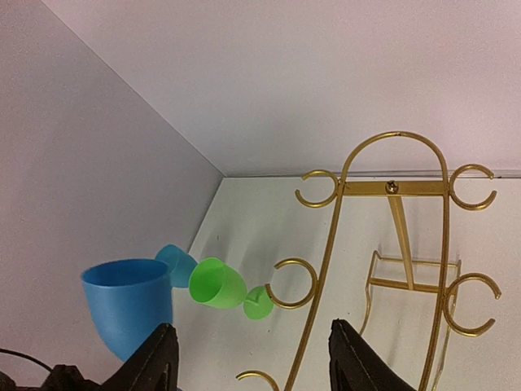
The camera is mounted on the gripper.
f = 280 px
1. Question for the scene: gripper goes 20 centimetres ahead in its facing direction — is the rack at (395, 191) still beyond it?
no
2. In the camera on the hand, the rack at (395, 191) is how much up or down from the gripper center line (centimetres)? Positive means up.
1.3
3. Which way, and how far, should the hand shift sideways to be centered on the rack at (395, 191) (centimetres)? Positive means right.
9.8
